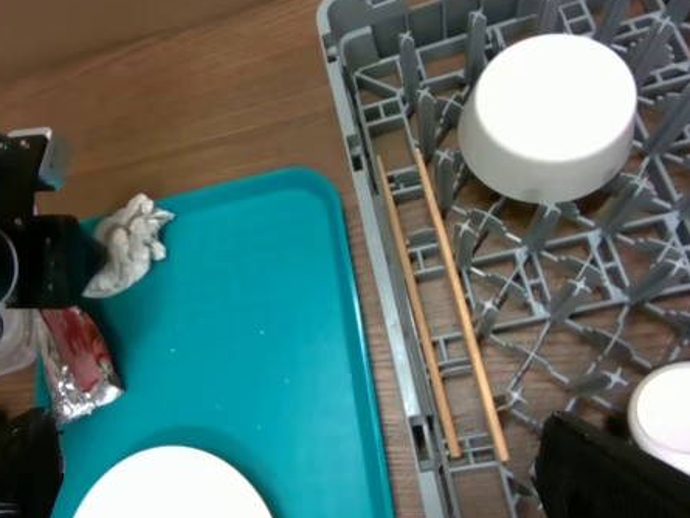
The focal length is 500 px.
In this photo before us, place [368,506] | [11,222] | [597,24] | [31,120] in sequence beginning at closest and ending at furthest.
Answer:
[11,222] < [368,506] < [597,24] < [31,120]

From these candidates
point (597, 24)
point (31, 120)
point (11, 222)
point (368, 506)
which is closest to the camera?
point (11, 222)

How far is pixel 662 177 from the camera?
39.0cm

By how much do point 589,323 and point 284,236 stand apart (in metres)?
0.249

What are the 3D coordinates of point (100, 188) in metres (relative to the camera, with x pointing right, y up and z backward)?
(-0.261, 0.075, -0.512)

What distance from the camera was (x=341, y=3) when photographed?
0.400 meters

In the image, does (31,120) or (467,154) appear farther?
(31,120)

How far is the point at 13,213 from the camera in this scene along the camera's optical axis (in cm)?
32.2

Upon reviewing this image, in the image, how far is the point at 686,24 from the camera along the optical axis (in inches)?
17.04

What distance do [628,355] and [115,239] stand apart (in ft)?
1.381

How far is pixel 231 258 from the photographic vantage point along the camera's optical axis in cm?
45.3

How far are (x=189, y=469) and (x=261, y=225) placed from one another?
213mm

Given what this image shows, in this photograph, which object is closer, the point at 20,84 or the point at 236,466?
the point at 236,466

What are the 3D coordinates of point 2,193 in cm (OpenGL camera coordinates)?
(-23.5, 4.5, -32.2)

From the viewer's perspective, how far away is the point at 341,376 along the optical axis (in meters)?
0.399

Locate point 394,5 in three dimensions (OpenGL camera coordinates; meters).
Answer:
(0.040, 0.209, -0.417)

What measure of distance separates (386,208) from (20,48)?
49.4 cm

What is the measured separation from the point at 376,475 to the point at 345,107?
26.6 centimetres

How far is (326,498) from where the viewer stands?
373 mm

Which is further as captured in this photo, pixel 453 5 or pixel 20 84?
pixel 20 84

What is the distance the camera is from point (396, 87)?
46.3 cm

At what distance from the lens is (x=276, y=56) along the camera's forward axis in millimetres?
518

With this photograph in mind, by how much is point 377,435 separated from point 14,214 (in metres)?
0.298
